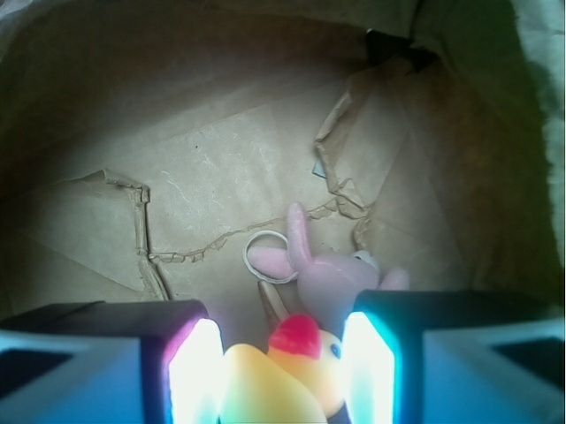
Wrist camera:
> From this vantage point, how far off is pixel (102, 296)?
149 mm
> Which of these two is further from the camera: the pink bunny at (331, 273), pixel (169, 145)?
pixel (169, 145)
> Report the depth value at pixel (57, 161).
149 mm
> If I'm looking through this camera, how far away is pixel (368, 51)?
153 mm
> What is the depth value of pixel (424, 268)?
157 mm
